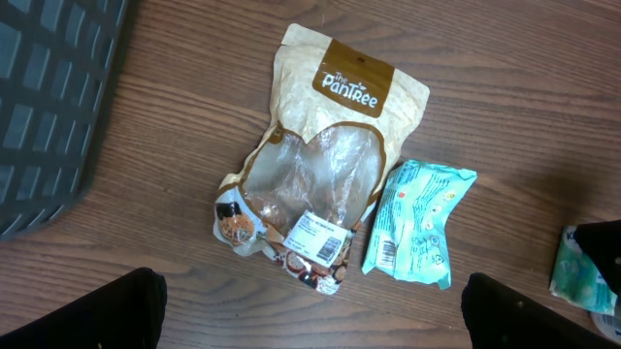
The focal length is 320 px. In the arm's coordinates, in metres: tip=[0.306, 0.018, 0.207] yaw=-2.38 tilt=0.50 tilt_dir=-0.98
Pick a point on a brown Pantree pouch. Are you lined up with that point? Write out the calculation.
Brown Pantree pouch: pixel (294, 204)
Going straight down, the gripper lands at: (290, 221)
Offset right in the picture ~ 0.002 m
Offset up in the picture ~ 0.016 m
Picture right, in the arm's axes = (cos(yaw), sin(yaw)) = (cos(-2.38), sin(-2.38)) = (-0.724, -0.690)
Picture up, in the arm's axes = (-sin(yaw), cos(yaw)) = (0.690, -0.724)
Move = offset right * picture right + offset up * picture up = 0.002 * (-0.724, -0.690) + 0.016 * (0.690, -0.724) = (0.010, -0.013) m
New position = tip + move = (0.306, 0.018) + (0.010, -0.013) = (0.316, 0.005) m
Distance to move = sqrt(0.010**2 + (-0.013)**2) = 0.016 m
Lined up (within 0.02 m)? 0.016 < 0.02, so yes
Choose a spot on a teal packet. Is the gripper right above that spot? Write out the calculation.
Teal packet: pixel (428, 187)
Going straight down, the gripper lands at: (290, 221)
Offset right in the picture ~ 0.124 m
Offset up in the picture ~ 0.031 m
Picture right, in the arm's axes = (cos(yaw), sin(yaw)) = (cos(-2.38), sin(-2.38)) = (-0.724, -0.690)
Picture up, in the arm's axes = (-sin(yaw), cos(yaw)) = (0.690, -0.724)
Move = offset right * picture right + offset up * picture up = 0.124 * (-0.724, -0.690) + 0.031 * (0.690, -0.724) = (-0.068, -0.108) m
New position = tip + move = (0.306, 0.018) + (-0.068, -0.108) = (0.238, -0.090) m
Distance to move = sqrt((-0.068)**2 + (-0.108)**2) = 0.128 m
Lined up (within 0.02 m)? 0.128 >= 0.02, so no
